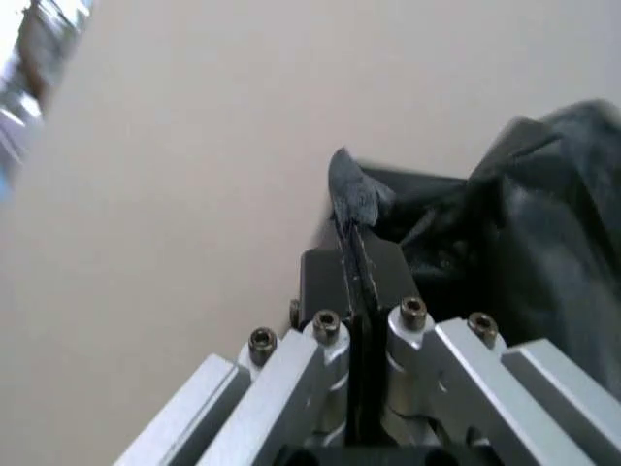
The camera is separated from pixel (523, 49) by 0.268 m.
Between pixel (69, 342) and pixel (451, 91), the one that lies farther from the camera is pixel (69, 342).
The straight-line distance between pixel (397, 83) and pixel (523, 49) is 0.106 m.
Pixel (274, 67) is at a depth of 0.331 m.
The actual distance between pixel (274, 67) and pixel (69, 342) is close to 0.300 m.
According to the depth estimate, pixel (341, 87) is 0.305 m from the camera.
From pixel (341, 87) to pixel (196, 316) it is 0.212 m.
